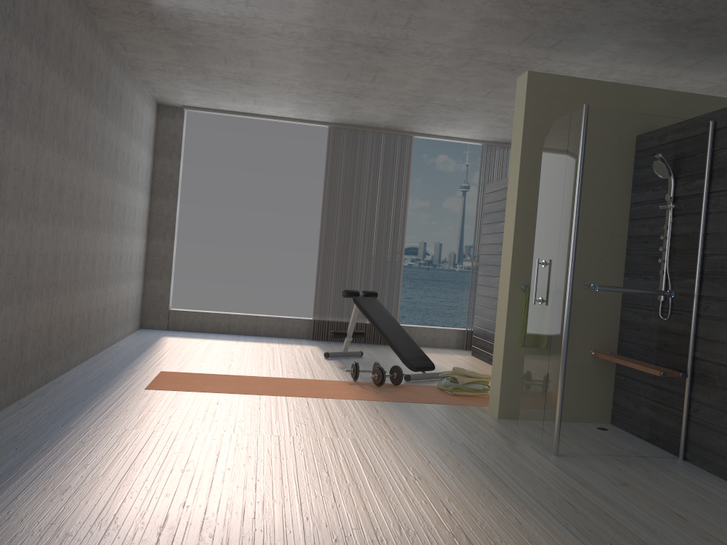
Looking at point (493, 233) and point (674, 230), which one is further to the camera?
point (493, 233)

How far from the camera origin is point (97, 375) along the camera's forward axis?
4.90 m

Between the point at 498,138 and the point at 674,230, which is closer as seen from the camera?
the point at 674,230

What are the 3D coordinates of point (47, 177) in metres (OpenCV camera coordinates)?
(-2.08, -0.62, 4.15)

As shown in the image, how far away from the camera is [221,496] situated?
2.68 metres

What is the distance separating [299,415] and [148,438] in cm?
107

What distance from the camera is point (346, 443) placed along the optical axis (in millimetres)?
3607

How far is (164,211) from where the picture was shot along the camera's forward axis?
7.77 meters

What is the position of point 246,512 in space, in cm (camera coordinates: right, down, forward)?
(-47, 97, 254)

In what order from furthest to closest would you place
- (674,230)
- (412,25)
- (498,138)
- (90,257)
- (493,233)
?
1. (498,138)
2. (493,233)
3. (90,257)
4. (412,25)
5. (674,230)

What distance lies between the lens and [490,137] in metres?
8.00

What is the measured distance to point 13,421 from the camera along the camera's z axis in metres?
3.51

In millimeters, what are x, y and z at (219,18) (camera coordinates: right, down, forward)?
(-1071, -1890, 4689)

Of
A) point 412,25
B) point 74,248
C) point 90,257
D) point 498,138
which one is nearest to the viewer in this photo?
point 412,25

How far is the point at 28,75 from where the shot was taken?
12.1 ft

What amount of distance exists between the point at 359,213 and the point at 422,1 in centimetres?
413

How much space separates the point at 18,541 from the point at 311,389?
2.95 m

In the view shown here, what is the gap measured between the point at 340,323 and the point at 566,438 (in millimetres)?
4610

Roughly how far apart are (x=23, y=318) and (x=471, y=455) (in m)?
2.85

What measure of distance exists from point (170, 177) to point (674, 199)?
587 centimetres

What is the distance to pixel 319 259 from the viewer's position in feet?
26.3

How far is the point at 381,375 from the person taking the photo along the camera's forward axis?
17.3ft

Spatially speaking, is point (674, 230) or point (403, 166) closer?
point (674, 230)
